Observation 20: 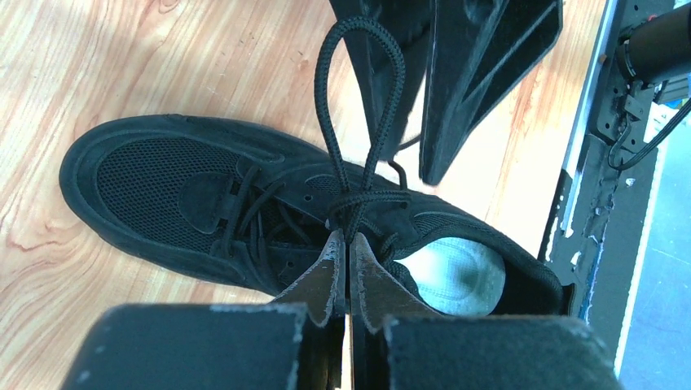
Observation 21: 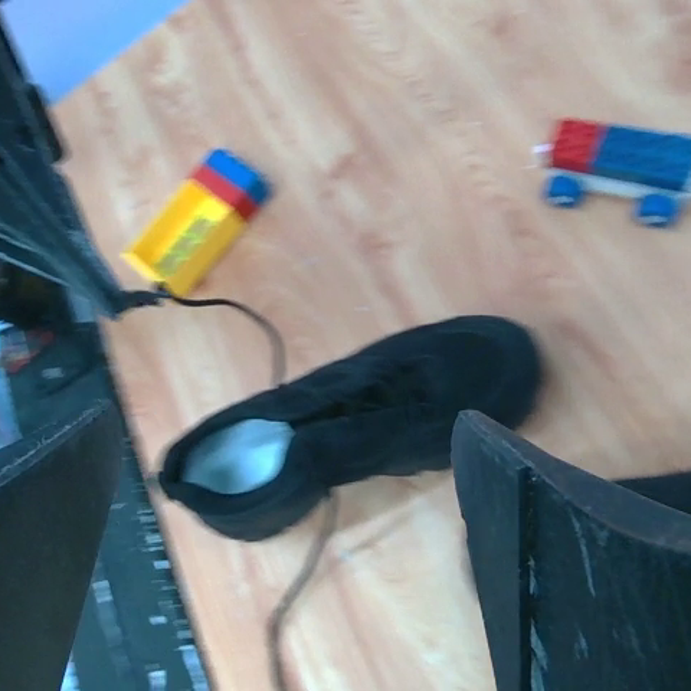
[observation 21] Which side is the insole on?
Left
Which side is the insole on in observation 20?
Right
